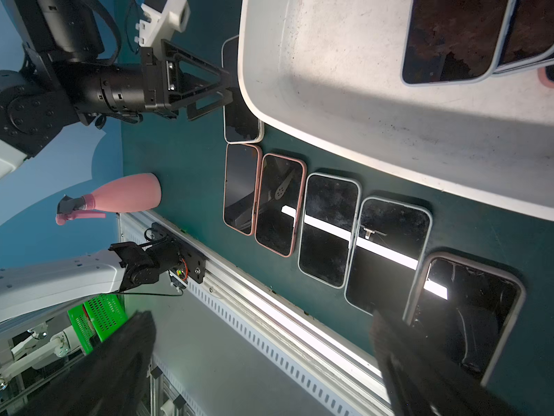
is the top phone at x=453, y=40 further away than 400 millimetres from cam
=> no
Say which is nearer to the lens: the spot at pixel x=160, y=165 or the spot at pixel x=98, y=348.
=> the spot at pixel x=98, y=348
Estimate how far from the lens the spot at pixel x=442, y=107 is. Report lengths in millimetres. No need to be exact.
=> 251 millimetres
